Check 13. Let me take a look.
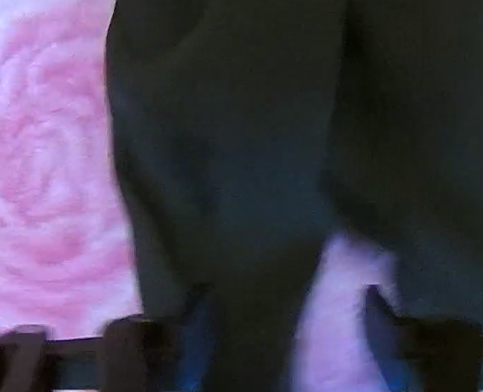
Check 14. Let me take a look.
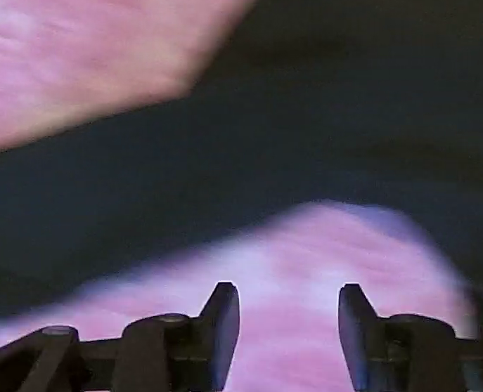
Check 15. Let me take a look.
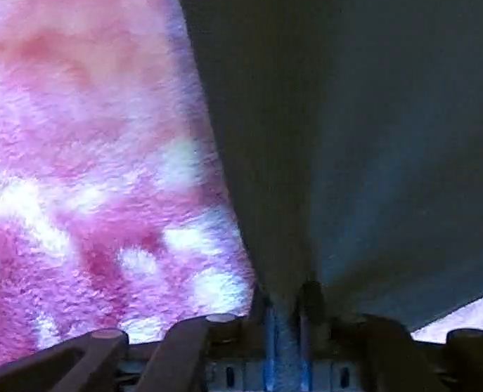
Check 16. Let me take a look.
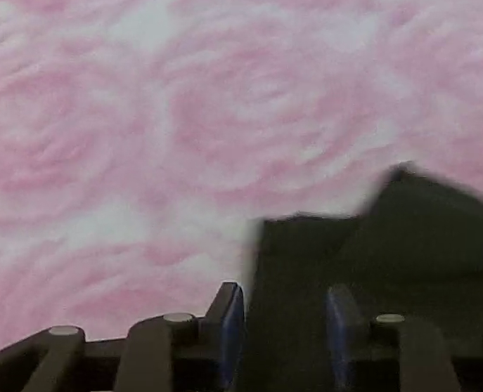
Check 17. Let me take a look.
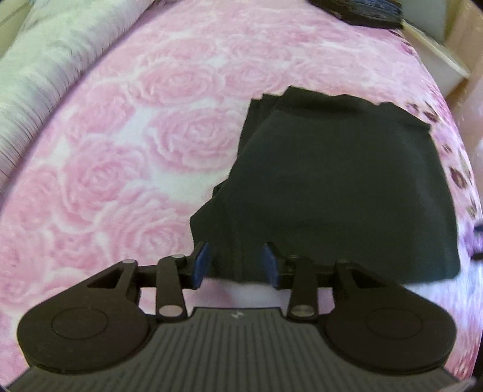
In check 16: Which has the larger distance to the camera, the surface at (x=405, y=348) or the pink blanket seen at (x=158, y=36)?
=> the pink blanket seen at (x=158, y=36)
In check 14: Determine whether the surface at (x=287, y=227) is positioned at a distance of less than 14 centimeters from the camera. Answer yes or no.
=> no
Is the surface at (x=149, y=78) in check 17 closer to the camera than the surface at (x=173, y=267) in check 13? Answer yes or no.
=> no
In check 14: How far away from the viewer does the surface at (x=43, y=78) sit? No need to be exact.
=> 32 centimeters
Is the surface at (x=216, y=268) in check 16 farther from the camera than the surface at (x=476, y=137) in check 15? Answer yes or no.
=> yes
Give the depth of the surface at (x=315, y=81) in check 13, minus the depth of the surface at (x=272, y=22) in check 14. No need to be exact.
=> -16 centimeters
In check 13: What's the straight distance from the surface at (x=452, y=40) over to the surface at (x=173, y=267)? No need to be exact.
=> 11 centimeters
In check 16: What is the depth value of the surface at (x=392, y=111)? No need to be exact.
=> 27 centimeters
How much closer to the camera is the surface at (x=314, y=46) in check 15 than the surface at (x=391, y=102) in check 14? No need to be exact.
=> 12 centimeters
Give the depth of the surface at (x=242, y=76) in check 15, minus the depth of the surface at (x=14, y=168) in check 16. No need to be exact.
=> -11 centimeters
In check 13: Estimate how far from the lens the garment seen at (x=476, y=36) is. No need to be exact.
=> 14 centimeters
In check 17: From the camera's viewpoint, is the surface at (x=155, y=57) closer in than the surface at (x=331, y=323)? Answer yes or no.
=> no
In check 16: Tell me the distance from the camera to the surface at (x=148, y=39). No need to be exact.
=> 28 centimeters
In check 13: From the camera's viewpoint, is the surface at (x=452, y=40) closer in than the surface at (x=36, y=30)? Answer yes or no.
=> yes
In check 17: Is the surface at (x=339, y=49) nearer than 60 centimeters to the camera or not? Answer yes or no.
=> yes
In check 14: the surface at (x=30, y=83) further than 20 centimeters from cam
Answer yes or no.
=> yes
